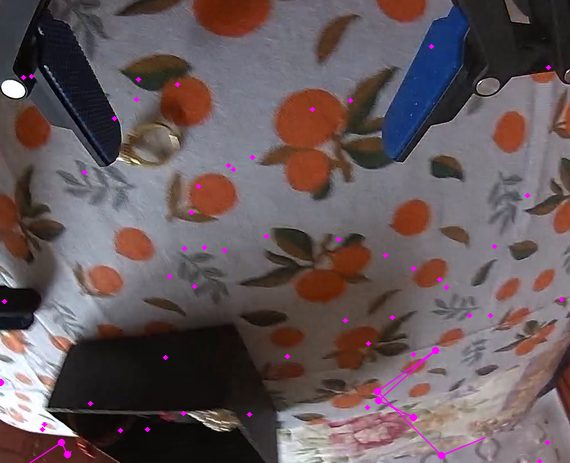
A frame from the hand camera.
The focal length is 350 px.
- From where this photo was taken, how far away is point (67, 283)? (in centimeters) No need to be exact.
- I'd estimate 17cm.
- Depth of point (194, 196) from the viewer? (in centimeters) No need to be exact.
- Approximately 15cm.
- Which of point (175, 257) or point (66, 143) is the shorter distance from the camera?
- That would be point (66, 143).
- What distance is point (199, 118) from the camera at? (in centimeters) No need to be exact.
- I'd say 13cm.
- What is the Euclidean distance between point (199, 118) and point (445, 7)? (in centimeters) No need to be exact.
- My estimate is 11cm.
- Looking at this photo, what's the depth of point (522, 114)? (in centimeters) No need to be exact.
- I'd say 13cm.
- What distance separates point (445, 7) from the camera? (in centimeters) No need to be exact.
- The depth is 11cm.
